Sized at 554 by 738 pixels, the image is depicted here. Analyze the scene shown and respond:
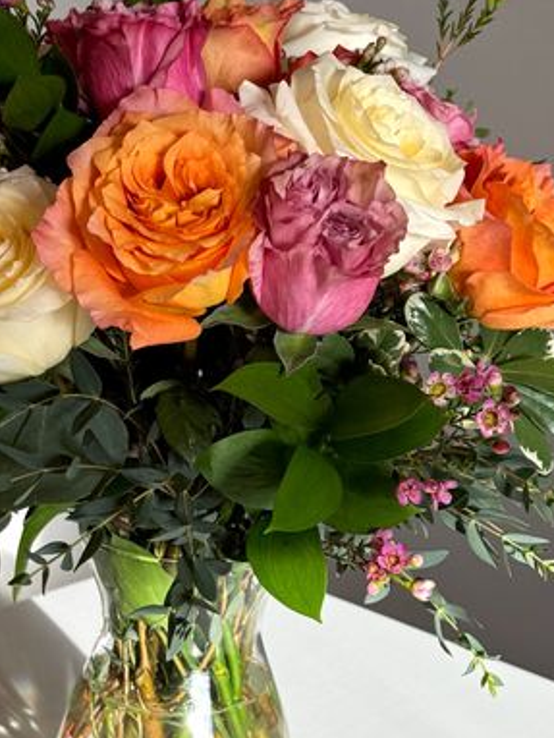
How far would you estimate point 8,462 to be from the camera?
63 centimetres

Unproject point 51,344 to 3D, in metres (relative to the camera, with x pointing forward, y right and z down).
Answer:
(0.60, -0.10, -0.01)

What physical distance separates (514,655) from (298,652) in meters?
0.84

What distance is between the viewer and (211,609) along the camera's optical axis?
723 mm

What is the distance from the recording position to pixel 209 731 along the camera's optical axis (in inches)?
30.0

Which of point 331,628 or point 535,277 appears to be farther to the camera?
point 331,628

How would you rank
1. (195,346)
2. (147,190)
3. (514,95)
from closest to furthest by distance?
(147,190), (195,346), (514,95)

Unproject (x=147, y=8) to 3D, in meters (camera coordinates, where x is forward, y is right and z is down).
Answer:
(0.65, -0.06, -0.16)

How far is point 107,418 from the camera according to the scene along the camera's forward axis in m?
0.63

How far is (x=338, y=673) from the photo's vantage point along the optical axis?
1.14 meters

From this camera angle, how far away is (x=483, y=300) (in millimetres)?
653

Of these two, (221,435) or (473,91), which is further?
(473,91)

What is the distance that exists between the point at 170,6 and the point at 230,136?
0.08m

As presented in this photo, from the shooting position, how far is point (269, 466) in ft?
2.09

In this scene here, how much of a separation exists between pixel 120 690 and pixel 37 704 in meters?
0.30

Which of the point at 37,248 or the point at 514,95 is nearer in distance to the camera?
the point at 37,248

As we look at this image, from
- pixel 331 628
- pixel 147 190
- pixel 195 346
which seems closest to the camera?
pixel 147 190

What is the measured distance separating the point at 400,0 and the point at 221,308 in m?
1.42

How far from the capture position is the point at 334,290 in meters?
0.57

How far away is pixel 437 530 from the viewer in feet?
6.61

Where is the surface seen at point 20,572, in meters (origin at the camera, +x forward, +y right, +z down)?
(0.70, -0.13, 0.10)

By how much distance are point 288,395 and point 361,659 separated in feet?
1.95

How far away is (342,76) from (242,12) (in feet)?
0.33
